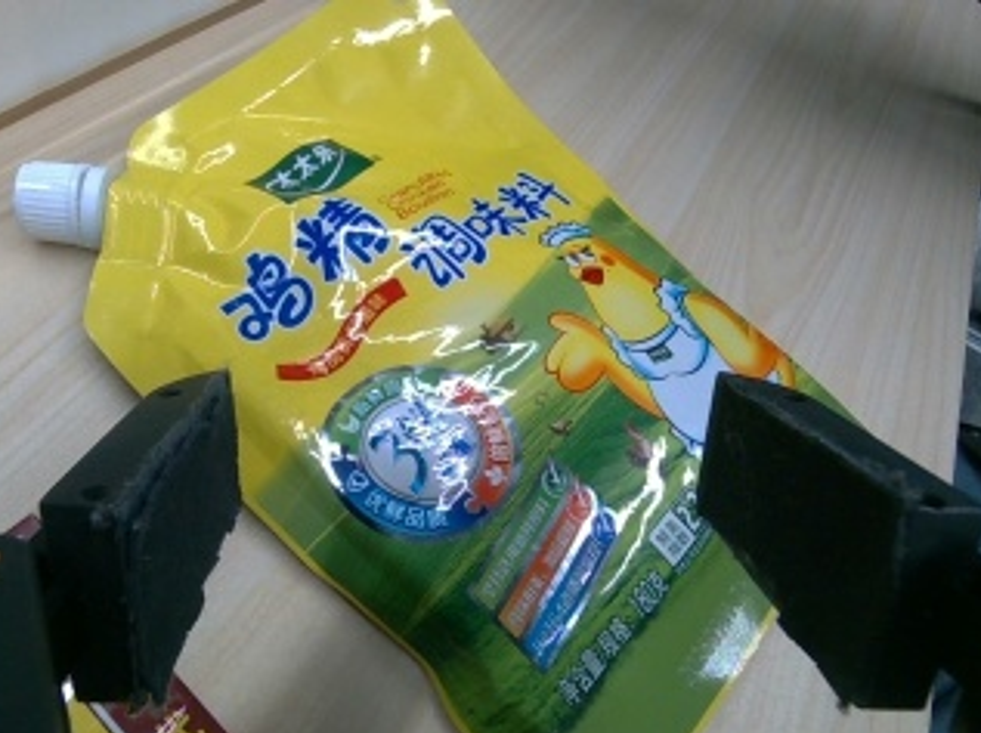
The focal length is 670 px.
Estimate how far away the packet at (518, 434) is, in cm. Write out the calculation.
Real span ≈ 20.2 cm
Edge pixels: (190, 101), (741, 661)
Apparent span = √((741 - 190)² + (661 - 101)²) = 786 px
Distance = focal length × real span / apparent span = 670 × 20.2 / 786 = 17.2 cm
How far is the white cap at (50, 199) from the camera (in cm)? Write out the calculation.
Real span ≈ 2.1 cm
Edge pixels: (13, 194), (102, 208)
Apparent span = √((102 - 13)² + (208 - 194)²) = 90 px
Distance = focal length × real span / apparent span = 670 × 2.1 / 90 = 15.6 cm
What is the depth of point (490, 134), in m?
0.215
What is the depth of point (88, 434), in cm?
15.3
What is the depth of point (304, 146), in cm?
19.5
